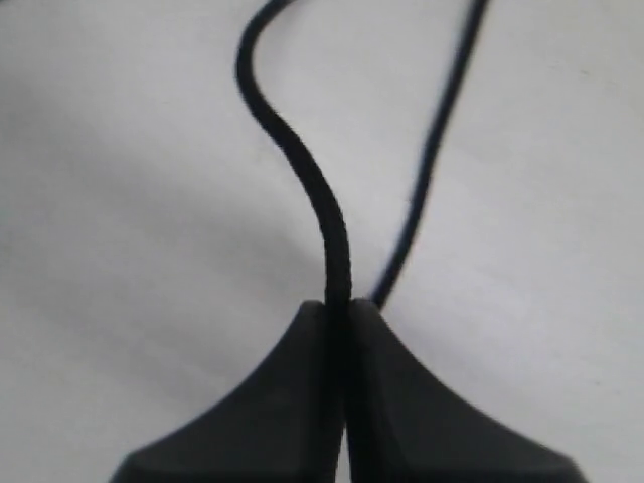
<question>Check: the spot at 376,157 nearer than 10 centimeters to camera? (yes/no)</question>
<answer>No</answer>
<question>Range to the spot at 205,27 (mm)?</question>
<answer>The depth is 224 millimeters.</answer>
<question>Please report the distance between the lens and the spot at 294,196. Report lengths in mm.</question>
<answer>I'd say 232 millimeters.</answer>
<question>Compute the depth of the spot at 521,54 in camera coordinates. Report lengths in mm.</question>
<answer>242 millimeters from the camera.</answer>
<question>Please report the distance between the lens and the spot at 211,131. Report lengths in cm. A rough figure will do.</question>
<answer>23 centimeters or so.</answer>
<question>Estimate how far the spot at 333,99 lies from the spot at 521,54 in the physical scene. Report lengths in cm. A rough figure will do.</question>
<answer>Roughly 9 centimeters in a straight line.</answer>
